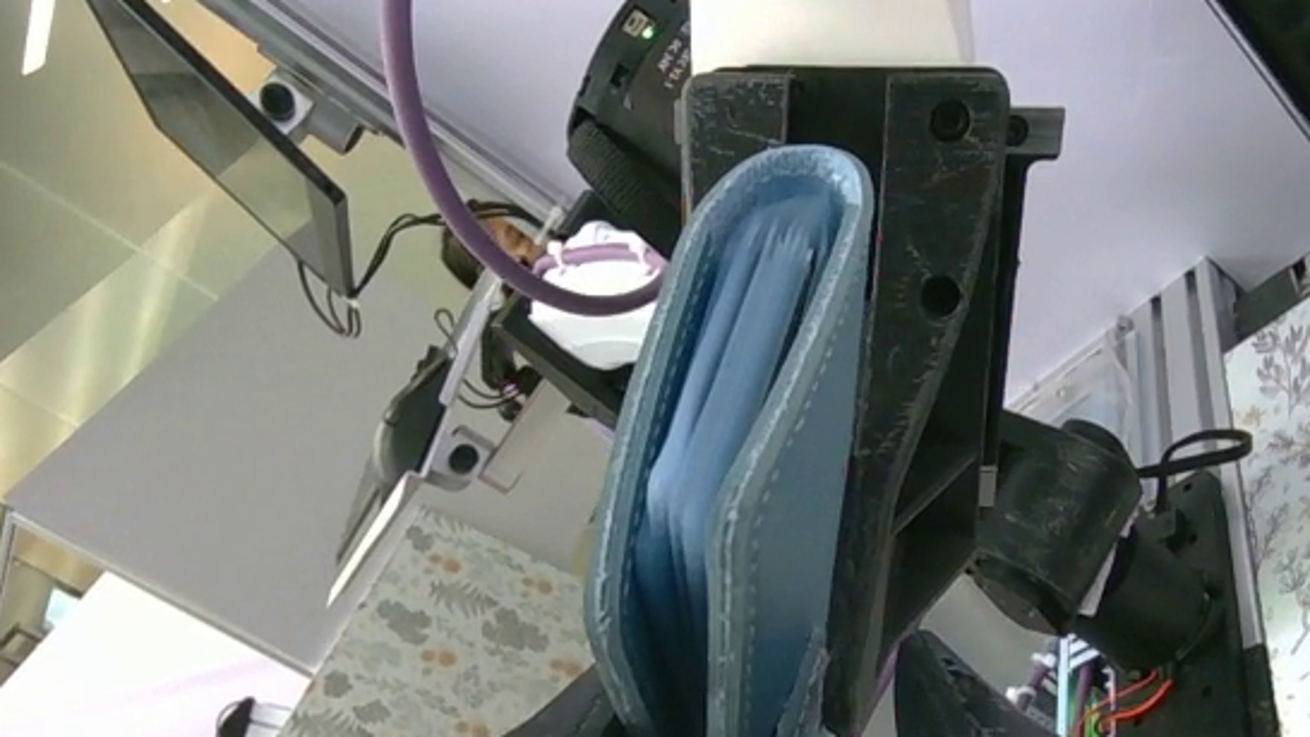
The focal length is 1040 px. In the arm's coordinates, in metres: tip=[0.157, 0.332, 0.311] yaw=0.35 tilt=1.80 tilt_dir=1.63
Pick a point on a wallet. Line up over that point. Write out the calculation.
Wallet: pixel (708, 591)
Going straight down, the gripper lands: below the image
Offset right in the image ≈ 0.019 m
Offset up in the image ≈ -0.032 m (measured in the arm's xy plane; from this camera angle, the point appears above the landing spot)
Image right, in the arm's axes = (cos(yaw), sin(yaw)) = (cos(0.35), sin(0.35)) = (0.939, 0.343)
Image up, in the arm's axes = (-sin(yaw), cos(yaw)) = (-0.343, 0.939)
Move = offset right × image right + offset up × image up = 0.019 × (0.939, 0.343) + (-0.032) × (-0.343, 0.939) = (0.029, -0.024) m
New position = tip + move = (0.157, 0.332) + (0.029, -0.024) = (0.186, 0.308) m
Length of the move = √(0.029² + (-0.024)²) = 0.038 m
Lined up before the move (within 0.02 m)? 0.038 ≥ 0.02, so no
